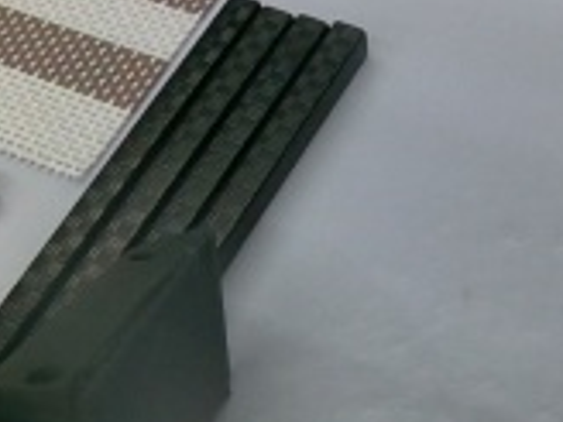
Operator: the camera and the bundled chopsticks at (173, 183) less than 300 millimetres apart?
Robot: yep
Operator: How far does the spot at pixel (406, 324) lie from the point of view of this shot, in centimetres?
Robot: about 10.5 centimetres
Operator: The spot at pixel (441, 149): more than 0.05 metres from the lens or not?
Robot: yep
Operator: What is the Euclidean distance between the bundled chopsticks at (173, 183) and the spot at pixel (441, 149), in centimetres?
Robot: about 4.2 centimetres
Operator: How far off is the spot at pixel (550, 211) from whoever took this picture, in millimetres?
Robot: about 110 millimetres
